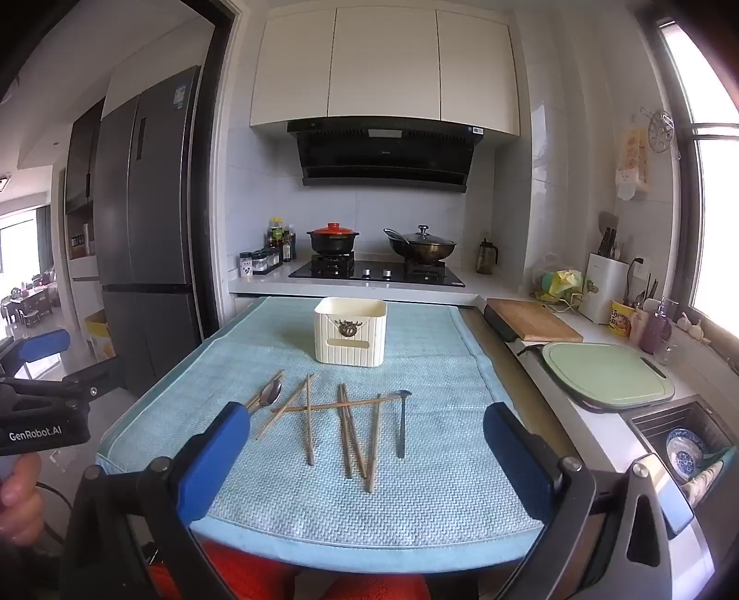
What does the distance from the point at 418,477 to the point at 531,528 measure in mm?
191

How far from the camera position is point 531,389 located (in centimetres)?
57.0

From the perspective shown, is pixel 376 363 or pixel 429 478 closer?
pixel 429 478

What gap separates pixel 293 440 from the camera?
17.01 inches

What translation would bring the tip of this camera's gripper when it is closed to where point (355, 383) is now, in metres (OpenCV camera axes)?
(-0.021, 0.100, 0.465)

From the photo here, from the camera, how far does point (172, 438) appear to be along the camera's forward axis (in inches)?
15.10

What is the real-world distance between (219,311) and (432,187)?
1227 mm

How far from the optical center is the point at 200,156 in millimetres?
865

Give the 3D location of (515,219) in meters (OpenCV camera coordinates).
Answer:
(0.714, -0.477, 1.157)

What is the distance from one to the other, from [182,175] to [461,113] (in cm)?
124.2

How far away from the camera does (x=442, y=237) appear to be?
5.081ft

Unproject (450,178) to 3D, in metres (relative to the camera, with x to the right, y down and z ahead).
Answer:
(0.454, -0.752, 1.331)

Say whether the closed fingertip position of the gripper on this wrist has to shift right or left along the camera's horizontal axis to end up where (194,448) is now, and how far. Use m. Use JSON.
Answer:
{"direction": "left", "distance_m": 0.057}

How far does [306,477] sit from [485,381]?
44.7 centimetres

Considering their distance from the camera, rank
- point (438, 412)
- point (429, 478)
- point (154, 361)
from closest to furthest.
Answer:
point (429, 478) < point (438, 412) < point (154, 361)

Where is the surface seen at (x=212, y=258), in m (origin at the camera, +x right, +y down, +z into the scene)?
(-0.624, -0.249, 1.023)

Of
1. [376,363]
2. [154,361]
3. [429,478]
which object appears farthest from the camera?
[154,361]

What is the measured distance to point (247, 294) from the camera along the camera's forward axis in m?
1.157

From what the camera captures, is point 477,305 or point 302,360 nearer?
point 302,360

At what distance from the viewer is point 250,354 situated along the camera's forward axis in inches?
27.10

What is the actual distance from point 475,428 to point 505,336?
1.246 feet

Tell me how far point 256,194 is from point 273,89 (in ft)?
1.860

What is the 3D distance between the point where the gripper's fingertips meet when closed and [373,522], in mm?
275

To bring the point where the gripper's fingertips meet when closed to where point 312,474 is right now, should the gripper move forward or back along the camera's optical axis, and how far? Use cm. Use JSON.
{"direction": "forward", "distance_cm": 23.4}

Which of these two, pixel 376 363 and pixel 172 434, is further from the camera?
pixel 376 363

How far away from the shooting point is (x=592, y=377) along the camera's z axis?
46.0 cm

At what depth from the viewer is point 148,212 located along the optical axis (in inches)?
38.40
